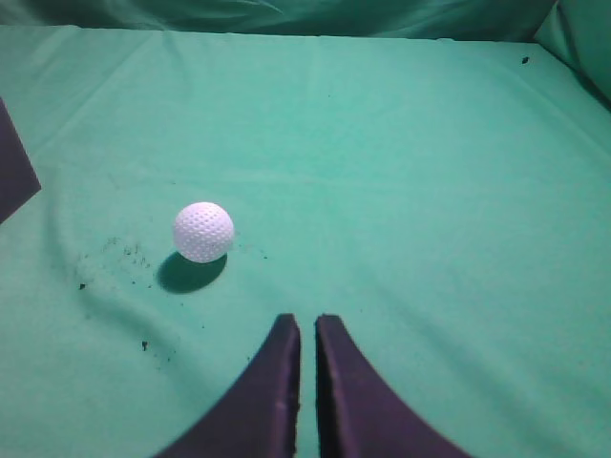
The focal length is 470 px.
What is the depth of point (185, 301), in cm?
29.2
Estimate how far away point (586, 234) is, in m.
0.338
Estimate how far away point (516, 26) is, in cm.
65.7
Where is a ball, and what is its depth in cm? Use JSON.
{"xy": [204, 231], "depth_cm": 29.4}
